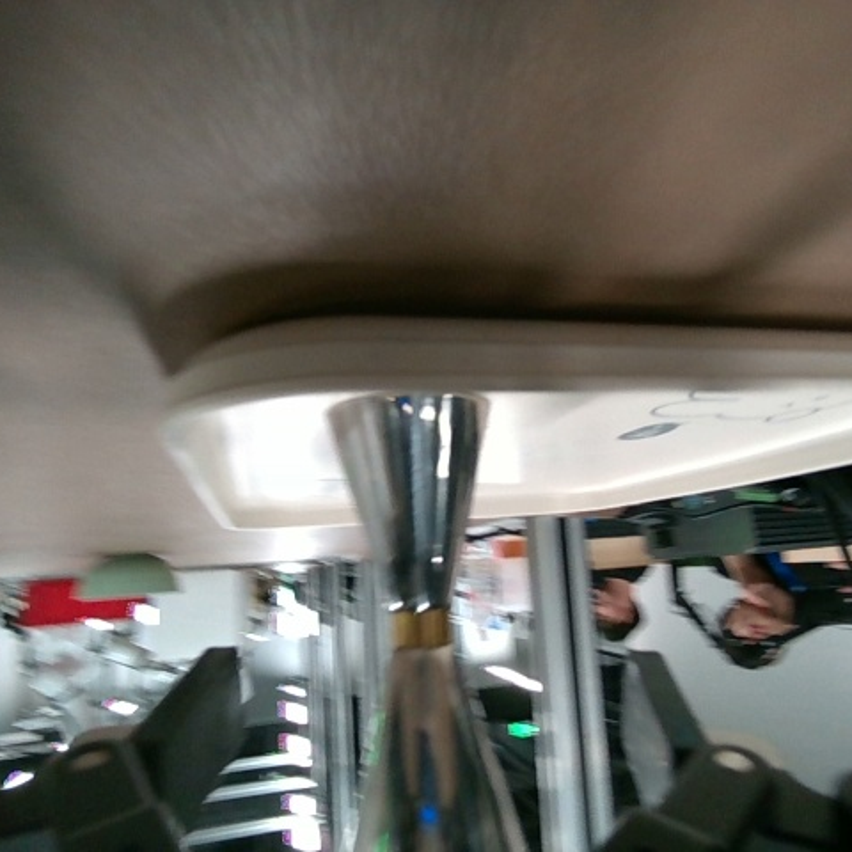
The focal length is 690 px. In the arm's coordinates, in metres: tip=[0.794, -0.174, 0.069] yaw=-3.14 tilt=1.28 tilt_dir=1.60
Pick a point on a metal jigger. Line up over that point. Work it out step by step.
Metal jigger: pixel (437, 794)
Where the gripper would land: (408, 410)
Gap right in the picture: about 0.002 m
Gap up in the picture: about 0.038 m (as if seen from straight overhead; perspective puts the point's pixel below the landing spot)
Picture right, in the arm's axes = (cos(yaw), sin(yaw)) = (cos(-3.14), sin(-3.14)) = (-1.000, -0.002)
Picture up, in the arm's axes = (-sin(yaw), cos(yaw)) = (0.002, -1.000)
Move = gap right * picture right + gap up * picture up = 0.002 * (-1.000, -0.002) + 0.038 * (0.002, -1.000) = (-0.002, -0.038) m
Target = tip + move = (0.794, -0.174) + (-0.002, -0.038) = (0.792, -0.212) m
Length of the move = sqrt((-0.002)^2 + (-0.038)^2) = 0.038 m
Lined up to begin with (within 0.02 m)? 0.038 >= 0.02, so no
